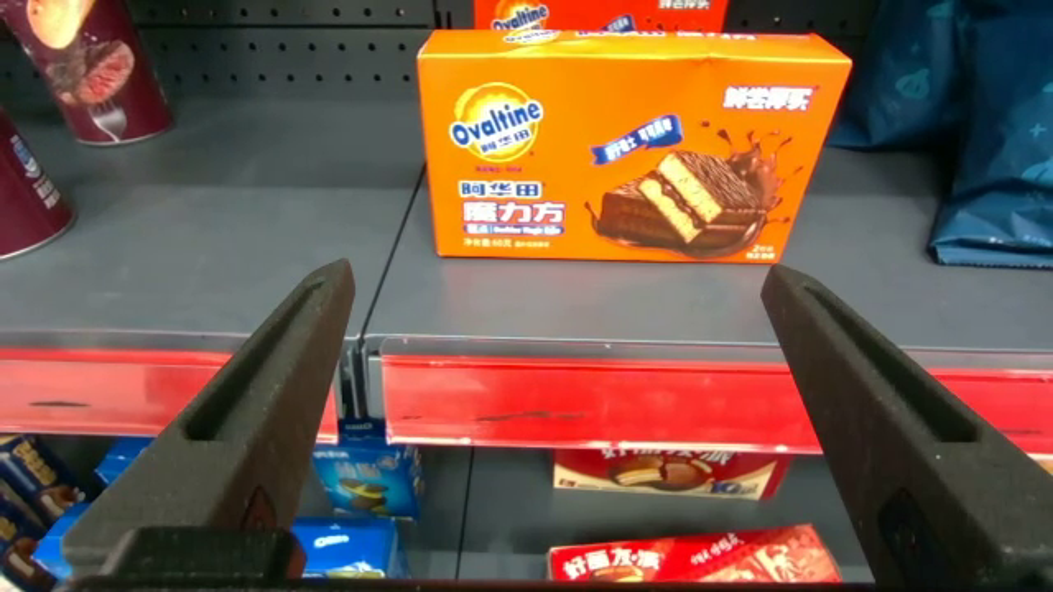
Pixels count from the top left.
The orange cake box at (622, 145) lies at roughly 9.4 inches from the camera.
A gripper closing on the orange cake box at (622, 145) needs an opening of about 4.1 inches.
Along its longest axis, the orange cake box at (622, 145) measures 6.9 inches.
